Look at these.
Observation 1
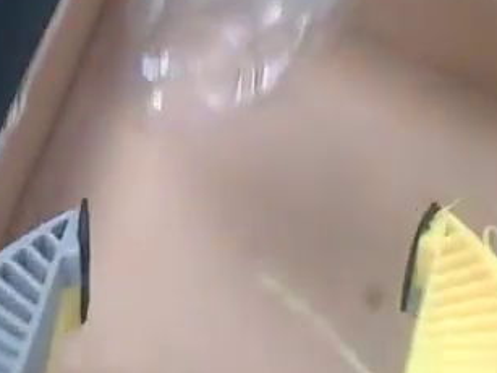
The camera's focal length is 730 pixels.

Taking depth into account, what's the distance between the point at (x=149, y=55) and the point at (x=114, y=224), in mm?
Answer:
48 millimetres
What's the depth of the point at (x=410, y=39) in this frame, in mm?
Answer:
210 millimetres
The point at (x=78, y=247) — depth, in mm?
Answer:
114 millimetres
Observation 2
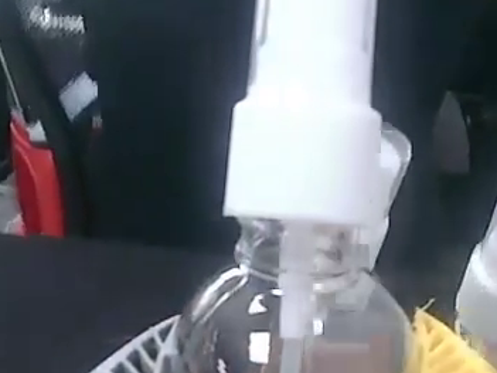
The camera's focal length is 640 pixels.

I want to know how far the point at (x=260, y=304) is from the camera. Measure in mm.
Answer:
105 millimetres
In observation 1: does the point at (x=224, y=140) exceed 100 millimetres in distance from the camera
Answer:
yes
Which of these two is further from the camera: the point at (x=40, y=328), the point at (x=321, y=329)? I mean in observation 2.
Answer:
the point at (x=40, y=328)
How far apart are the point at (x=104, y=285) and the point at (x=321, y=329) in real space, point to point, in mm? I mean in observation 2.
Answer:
312 millimetres
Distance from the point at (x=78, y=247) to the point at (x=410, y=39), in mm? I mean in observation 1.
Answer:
130 millimetres
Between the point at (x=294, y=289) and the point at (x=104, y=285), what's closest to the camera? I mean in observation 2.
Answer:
the point at (x=294, y=289)
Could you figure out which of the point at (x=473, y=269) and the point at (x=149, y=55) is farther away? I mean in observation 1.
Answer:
the point at (x=149, y=55)
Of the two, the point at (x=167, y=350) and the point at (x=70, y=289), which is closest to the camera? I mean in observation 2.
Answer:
the point at (x=167, y=350)
